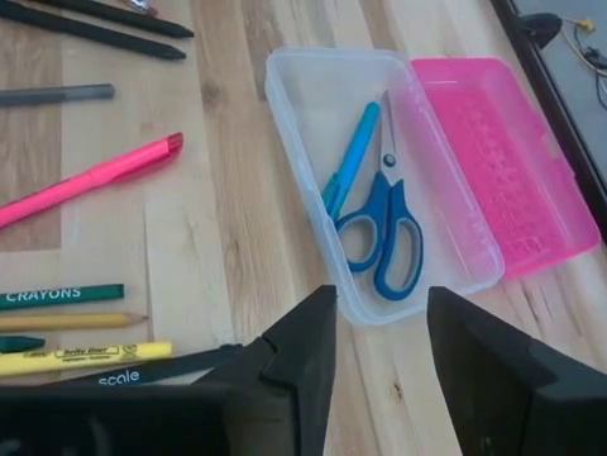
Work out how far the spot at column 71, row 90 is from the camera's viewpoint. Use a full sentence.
The spot at column 71, row 90 is at a depth of 278 millimeters.
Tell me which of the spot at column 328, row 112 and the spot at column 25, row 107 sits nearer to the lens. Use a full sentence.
Looking at the spot at column 328, row 112 and the spot at column 25, row 107, the camera sits closer to the spot at column 25, row 107.
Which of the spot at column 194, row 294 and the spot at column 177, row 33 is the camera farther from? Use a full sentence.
Comparing how far the spot at column 194, row 294 and the spot at column 177, row 33 are from the camera, the farther is the spot at column 177, row 33.
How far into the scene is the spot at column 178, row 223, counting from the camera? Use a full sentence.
Along the camera's viewing axis, the spot at column 178, row 223 is 269 millimeters out.
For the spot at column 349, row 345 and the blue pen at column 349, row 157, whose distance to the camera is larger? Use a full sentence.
Comparing the blue pen at column 349, row 157 and the spot at column 349, row 345, the more distant object is the blue pen at column 349, row 157.
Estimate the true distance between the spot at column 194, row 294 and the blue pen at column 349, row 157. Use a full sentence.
Between the spot at column 194, row 294 and the blue pen at column 349, row 157, the distance is 153 millimeters.
